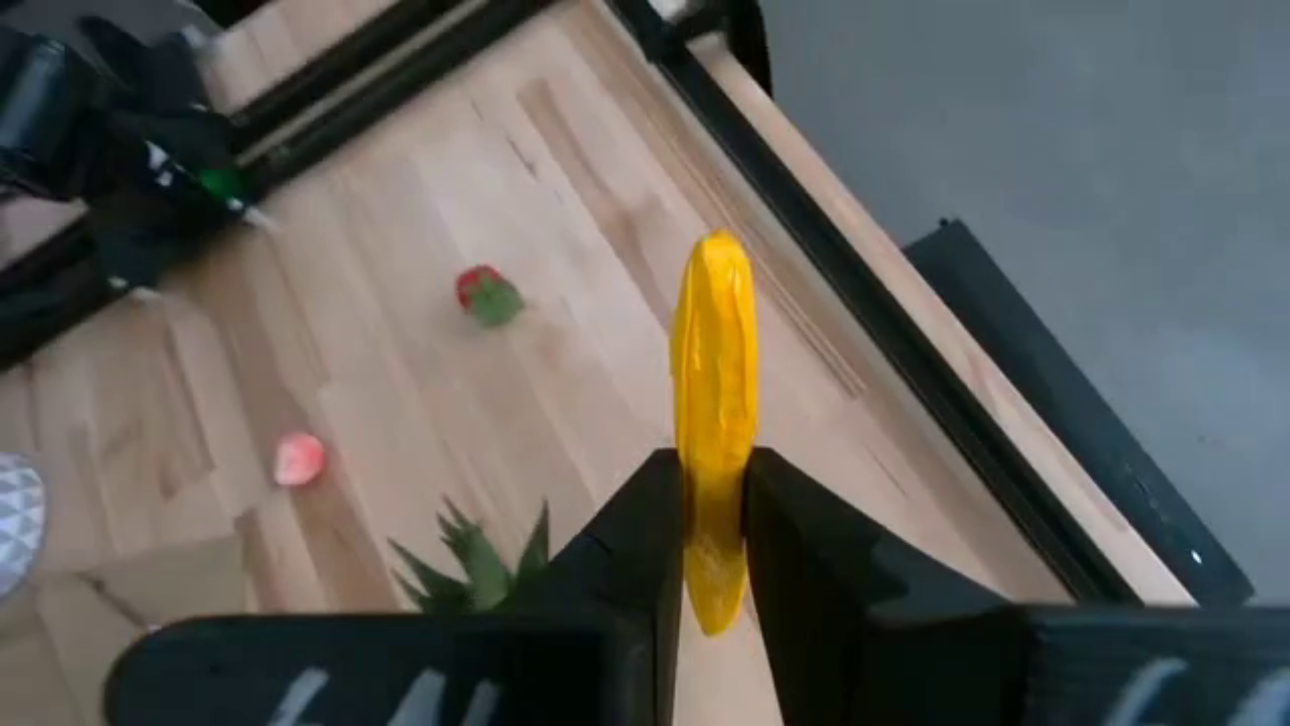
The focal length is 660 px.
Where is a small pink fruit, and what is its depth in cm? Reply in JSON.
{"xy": [303, 454], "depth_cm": 41.0}
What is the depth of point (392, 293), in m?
0.46
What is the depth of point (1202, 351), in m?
1.20
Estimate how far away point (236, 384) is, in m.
0.46
